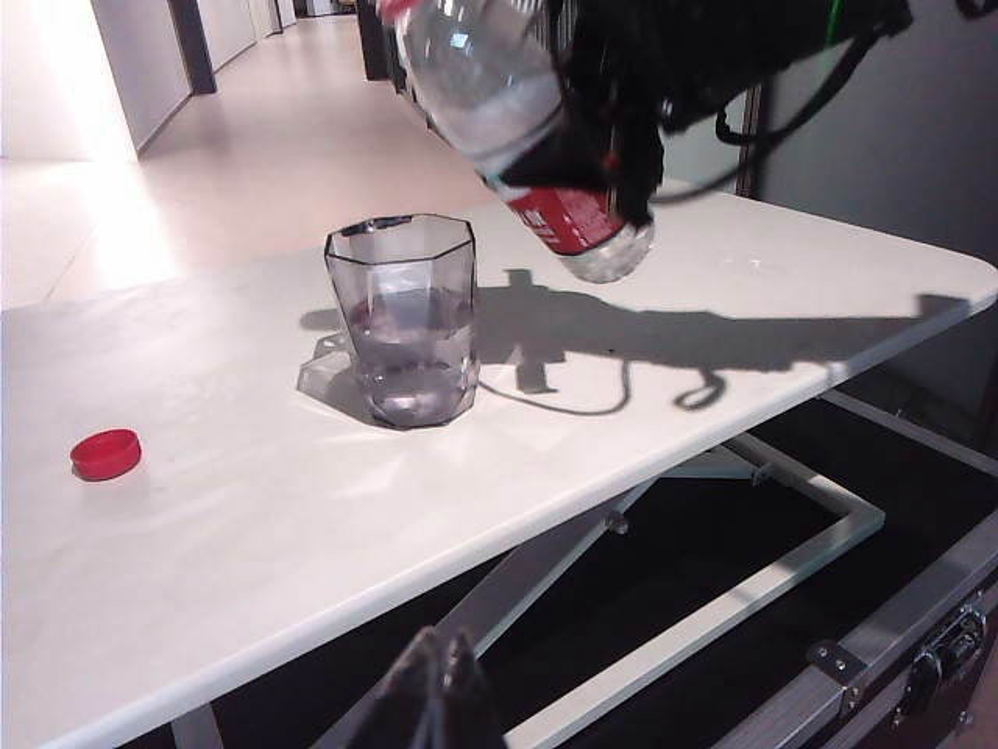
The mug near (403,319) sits 11.3 inches from the gripper's fingertips.
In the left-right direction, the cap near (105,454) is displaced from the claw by 8.2 inches to the left.
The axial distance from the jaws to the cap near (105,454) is 9.5 inches.
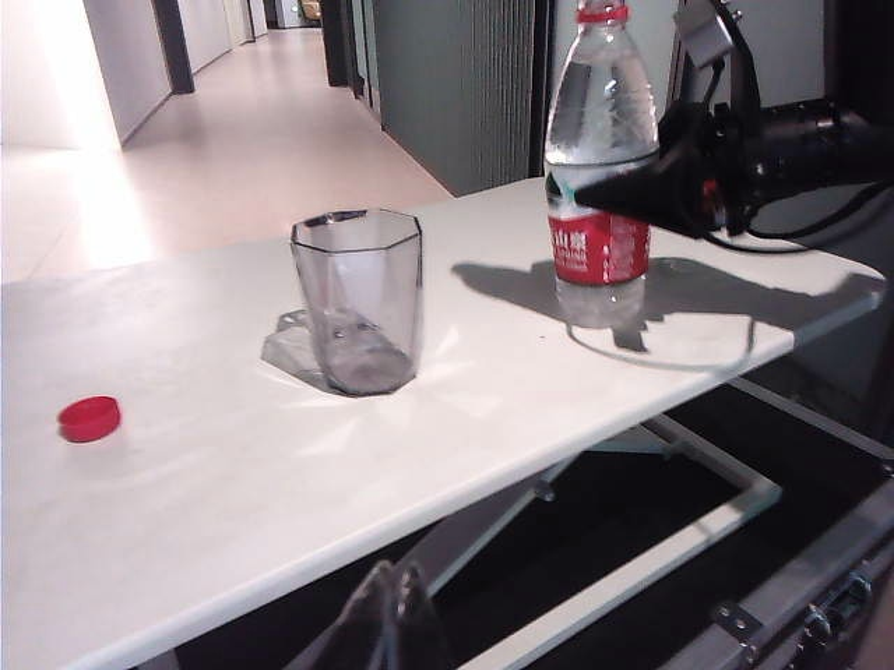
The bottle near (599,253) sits 15.2 inches from the gripper's fingertips.
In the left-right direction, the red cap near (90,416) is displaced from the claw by 8.3 inches to the left.
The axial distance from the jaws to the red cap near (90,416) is 9.4 inches.
